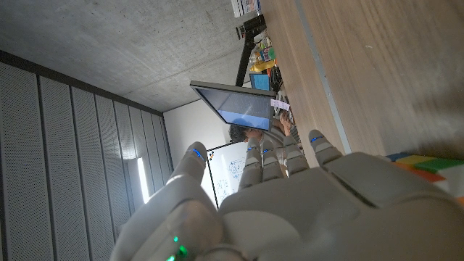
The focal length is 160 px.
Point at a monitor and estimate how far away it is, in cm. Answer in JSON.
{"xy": [239, 104], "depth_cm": 75.9}
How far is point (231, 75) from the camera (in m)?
2.056
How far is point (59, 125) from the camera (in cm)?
122.1
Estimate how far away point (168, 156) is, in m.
2.420
